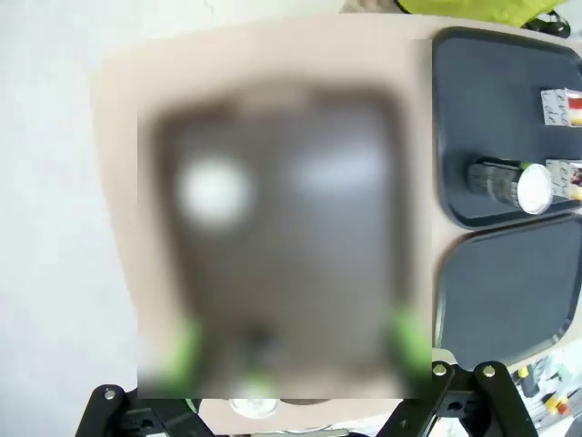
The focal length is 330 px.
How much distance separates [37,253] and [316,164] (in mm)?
1519

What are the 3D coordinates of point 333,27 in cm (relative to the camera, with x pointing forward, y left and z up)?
(33.3, -4.9, 22.4)

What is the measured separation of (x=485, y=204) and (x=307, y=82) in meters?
0.281

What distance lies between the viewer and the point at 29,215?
1187 mm

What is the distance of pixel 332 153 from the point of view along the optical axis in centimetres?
36.6

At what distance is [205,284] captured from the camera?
1.300ft

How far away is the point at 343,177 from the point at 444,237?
0.160 metres

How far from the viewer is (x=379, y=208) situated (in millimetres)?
385

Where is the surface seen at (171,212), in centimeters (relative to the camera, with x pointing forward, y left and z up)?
(36.4, 13.8, 1.1)

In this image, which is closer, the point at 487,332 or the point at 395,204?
the point at 395,204

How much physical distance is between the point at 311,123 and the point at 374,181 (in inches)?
3.92

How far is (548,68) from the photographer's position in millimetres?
346

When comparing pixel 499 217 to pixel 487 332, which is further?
pixel 487 332

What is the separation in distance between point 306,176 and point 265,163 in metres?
0.048

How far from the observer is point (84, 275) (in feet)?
4.164

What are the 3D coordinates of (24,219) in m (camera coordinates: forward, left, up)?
(1.190, 1.255, 0.012)

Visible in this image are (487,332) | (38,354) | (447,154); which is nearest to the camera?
(447,154)

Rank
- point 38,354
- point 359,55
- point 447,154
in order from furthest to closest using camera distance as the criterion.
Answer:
point 38,354 > point 447,154 > point 359,55

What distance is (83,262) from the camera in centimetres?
125.6

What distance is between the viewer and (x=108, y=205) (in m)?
0.367

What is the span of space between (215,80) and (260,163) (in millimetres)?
109

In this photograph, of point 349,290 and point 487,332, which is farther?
point 487,332

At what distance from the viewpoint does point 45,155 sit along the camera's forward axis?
113.0cm
